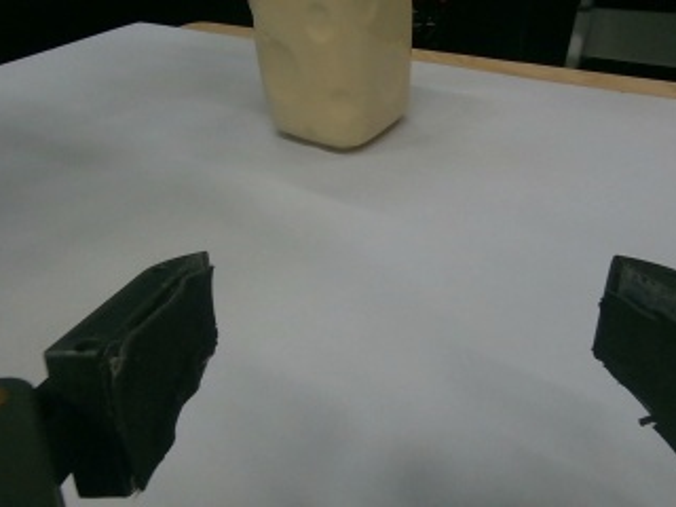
point-to-point distance point (159, 412)–the cup at (339, 68) (mm): 236
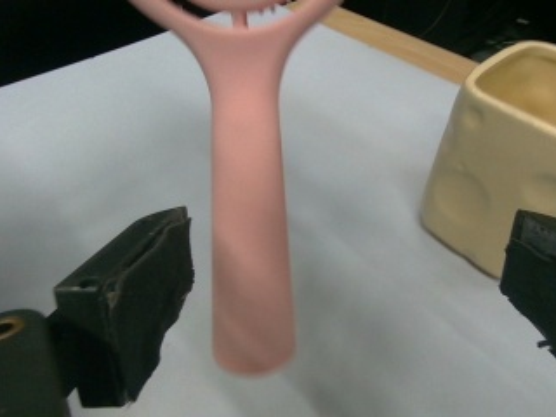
point-to-point distance point (417, 186)–point (423, 332) (mm): 119
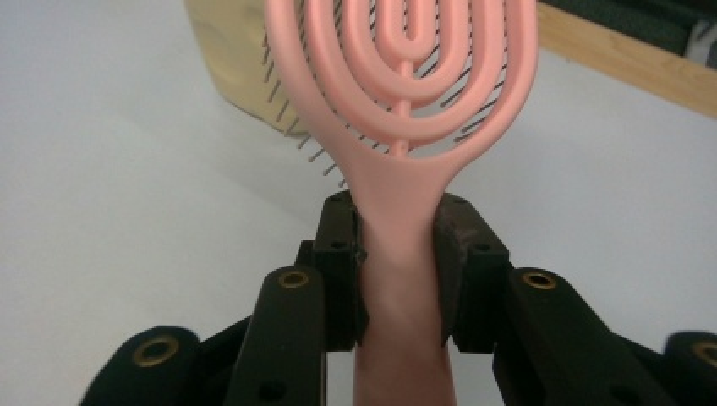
point-to-point distance point (139, 283)–point (246, 176) (mm): 81
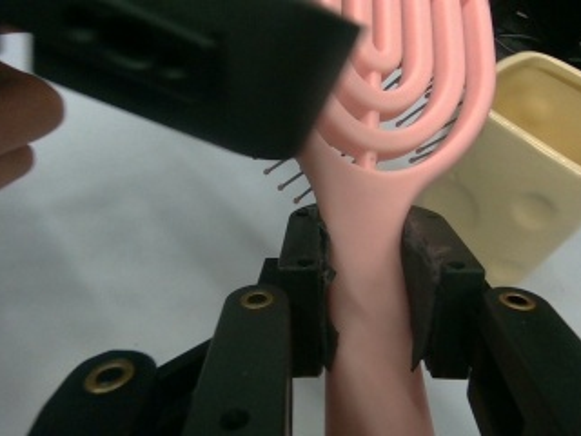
point-to-point distance point (569, 20)–point (175, 231) (mm): 1668
